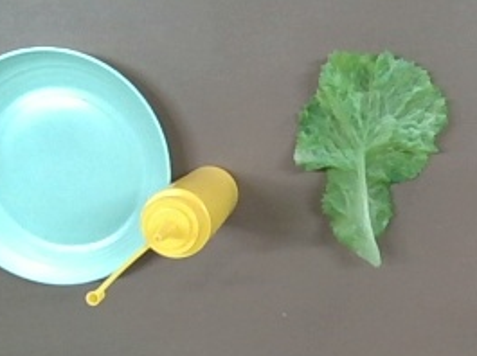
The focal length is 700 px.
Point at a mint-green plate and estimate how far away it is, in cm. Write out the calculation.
Pixel: (53, 162)
Opposite edges: (1, 266), (98, 59)
Apparent size = √((98 − 1)² + (266 − 59)²) = 229 px
Real size ≈ 19.9 cm
Depth = focal length × real size ÷ apparent size = 700 × 19.9 ÷ 229 = 60.8 cm
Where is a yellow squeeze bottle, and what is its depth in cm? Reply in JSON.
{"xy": [189, 216], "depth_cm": 45.5}
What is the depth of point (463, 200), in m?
0.596
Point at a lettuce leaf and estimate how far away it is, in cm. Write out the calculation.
Pixel: (371, 141)
Opposite edges: (326, 215), (404, 59)
Apparent size = √((404 − 326)² + (215 − 59)²) = 174 px
Real size ≈ 14.3 cm
Depth = focal length × real size ÷ apparent size = 700 × 14.3 ÷ 174 = 57.5 cm
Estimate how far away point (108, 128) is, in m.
0.587
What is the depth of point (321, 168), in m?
0.579
